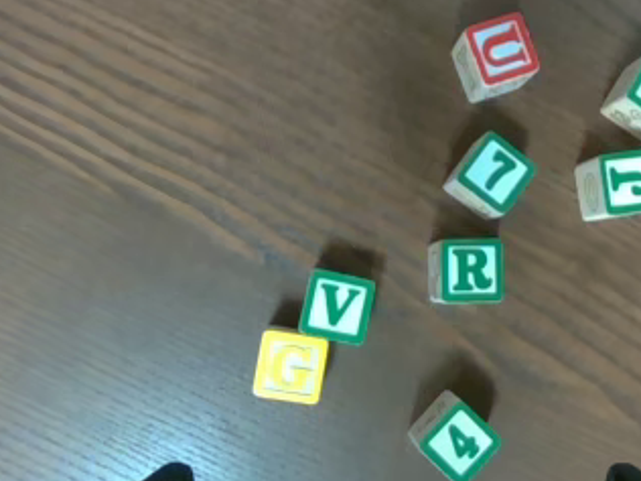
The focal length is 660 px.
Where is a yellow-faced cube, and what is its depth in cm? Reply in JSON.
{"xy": [295, 356], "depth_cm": 30.0}
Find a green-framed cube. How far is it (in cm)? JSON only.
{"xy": [339, 295], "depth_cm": 30.3}
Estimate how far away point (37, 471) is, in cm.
31.3
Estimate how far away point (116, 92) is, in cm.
32.2
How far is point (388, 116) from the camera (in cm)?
33.9
